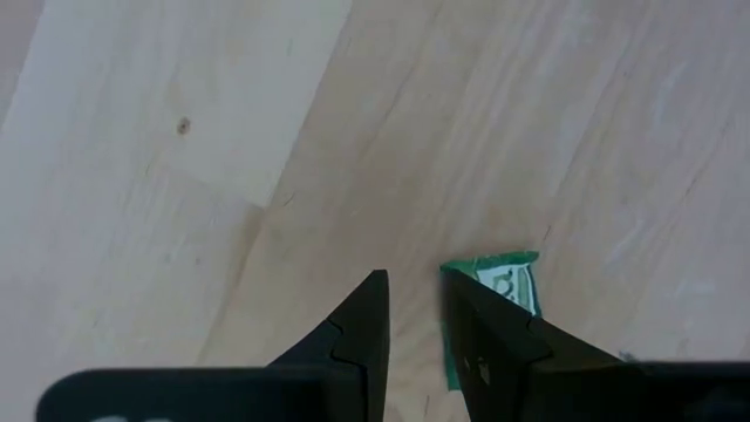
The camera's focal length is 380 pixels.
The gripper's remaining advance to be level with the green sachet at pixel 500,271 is 2 cm.
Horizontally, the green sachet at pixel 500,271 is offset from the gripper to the right.
